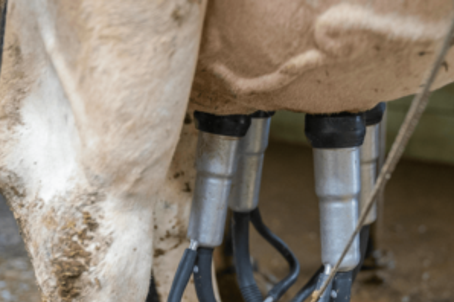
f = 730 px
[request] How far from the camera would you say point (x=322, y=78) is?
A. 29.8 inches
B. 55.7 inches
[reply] A
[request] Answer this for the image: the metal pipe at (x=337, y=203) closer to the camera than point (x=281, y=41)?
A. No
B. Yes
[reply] A
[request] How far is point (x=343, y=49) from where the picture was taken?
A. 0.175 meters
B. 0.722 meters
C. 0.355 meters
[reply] B
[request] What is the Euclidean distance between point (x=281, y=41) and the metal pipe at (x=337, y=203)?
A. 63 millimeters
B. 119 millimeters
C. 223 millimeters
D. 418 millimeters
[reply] C
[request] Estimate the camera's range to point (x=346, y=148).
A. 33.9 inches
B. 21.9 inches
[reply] A
